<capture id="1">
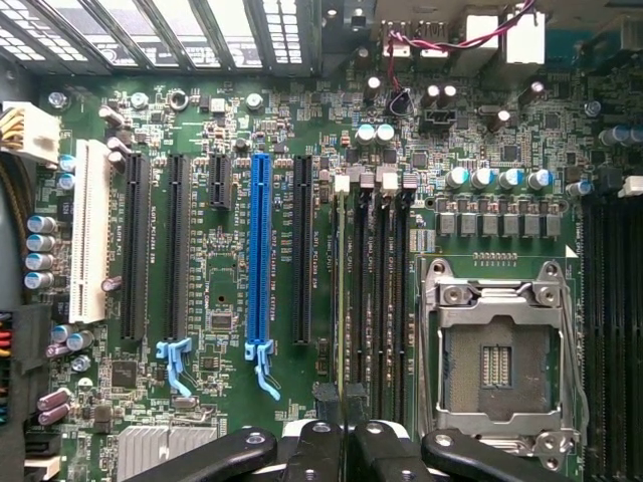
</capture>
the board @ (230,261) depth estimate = 20 cm
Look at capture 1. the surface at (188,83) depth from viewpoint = 20 cm
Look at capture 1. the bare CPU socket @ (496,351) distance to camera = 19 cm
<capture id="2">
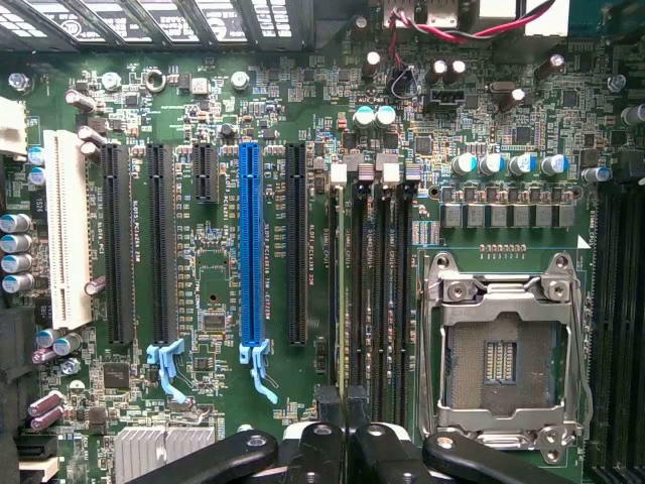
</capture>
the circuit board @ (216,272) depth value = 19 cm
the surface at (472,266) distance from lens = 19 cm
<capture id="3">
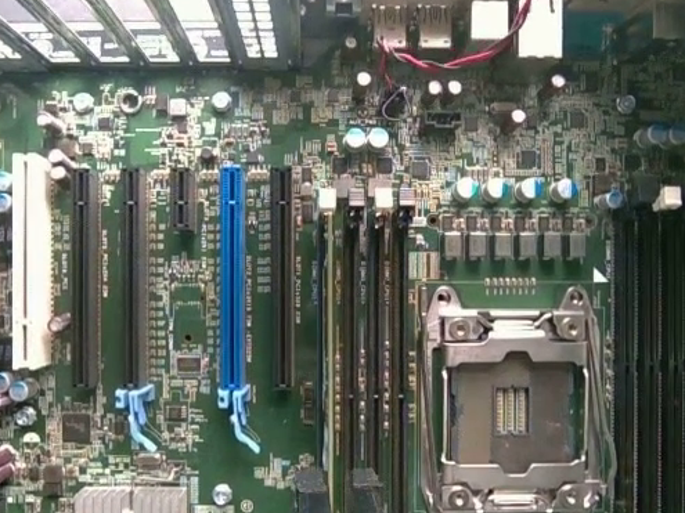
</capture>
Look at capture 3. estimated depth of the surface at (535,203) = 24 cm
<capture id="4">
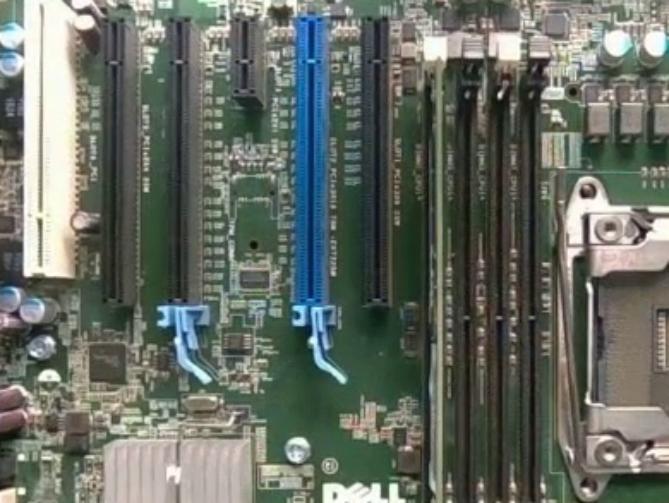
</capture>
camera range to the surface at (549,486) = 21 cm
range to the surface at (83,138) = 23 cm
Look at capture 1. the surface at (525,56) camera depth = 17 cm
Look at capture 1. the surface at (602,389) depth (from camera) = 19 cm
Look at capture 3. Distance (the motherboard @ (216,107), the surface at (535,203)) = 14 cm
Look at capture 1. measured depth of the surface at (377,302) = 20 cm
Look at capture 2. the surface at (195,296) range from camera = 19 cm
